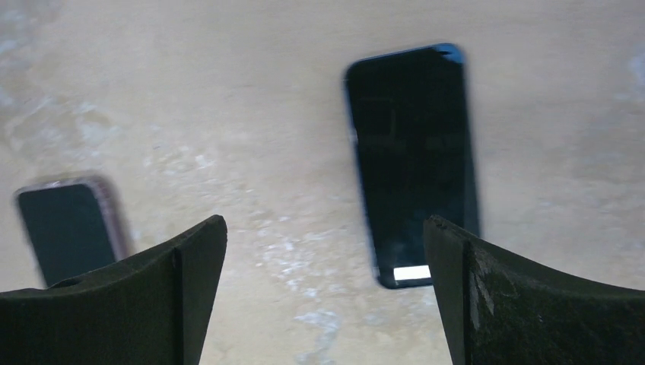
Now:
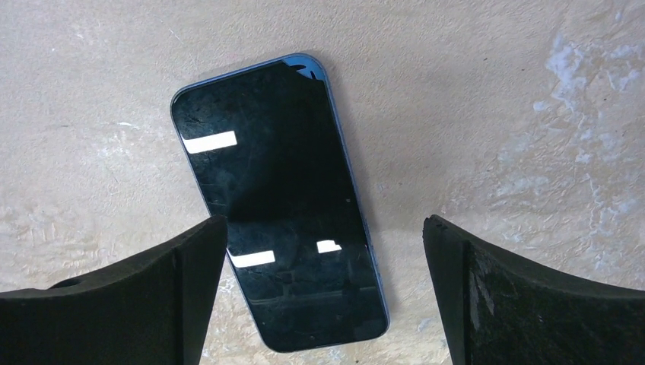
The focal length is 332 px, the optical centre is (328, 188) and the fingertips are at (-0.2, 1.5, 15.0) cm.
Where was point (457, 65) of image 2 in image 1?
[560, 61]
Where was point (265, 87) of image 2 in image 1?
[415, 67]
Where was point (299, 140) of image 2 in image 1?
[435, 110]
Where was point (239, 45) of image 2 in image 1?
[401, 34]
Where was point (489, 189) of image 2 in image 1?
[576, 160]
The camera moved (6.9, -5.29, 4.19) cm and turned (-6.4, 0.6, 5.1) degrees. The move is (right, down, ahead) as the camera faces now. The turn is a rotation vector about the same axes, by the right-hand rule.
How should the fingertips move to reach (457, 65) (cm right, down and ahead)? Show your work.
In image 1: (560, 61)
Lens distortion: small
Corrected for the turn = (560, 61) rotated by (6.4, -0.6, -5.1) degrees = (553, -4)
Disparity in x = 553 - 457 = 96 px
Pixels from centre = 553 - 328 = 225 px
Depth = (focal length * move right - pixels from centre * move ahead) / disparity = (332 * 6.9 - 225 * 4.19) / 96 = (2290.8 - 942.75) / 96 = 1348.05 / 96 = 14.0 cm
Right of the camera = (x - centre x) * depth / focal length = (457 - 328) * 14.0 / 332 = 5.4 cm
Down from the camera = (y - centre y) * depth / focal length = (65 - 188) * 14.0 / 332 = -5.2 cm
From the fingertips = (right, down, depth) - fingertips = (5.4, -5.2, 14.0) - (-0.2, 1.5, 15.0) = (5.6, -6.7, -1.0) cm
Between the fingers? no
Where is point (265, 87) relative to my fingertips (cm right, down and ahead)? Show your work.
In image 1: (415, 67)
Lens distortion: small
Corrected for the turn = (415, 67) rotated by (6.4, -0.6, -5.1) degrees = (402, 16)
Disparity in x = 402 - 265 = 137 px
Pixels from centre = 402 - 328 = 74 px
Depth = (focal length * move right - pixels from centre * move ahead) / disparity = (332 * 6.9 - 74 * 4.19) / 137 = (2290.8 - 310.06) / 137 = 1980.74 / 137 = 14.5 cm
Right of the camera = (x - centre x) * depth / focal length = (265 - 328) * 14.5 / 332 = -2.8 cm
Down from the camera = (y - centre y) * depth / focal length = (87 - 188) * 14.5 / 332 = -4.4 cm
From the fingertips = (right, down, depth) - fingertips = (-2.8, -4.4, 14.5) - (-0.2, 1.5, 15.0) = (-2.6, -5.9, -0.5) cm
Between the fingers? no
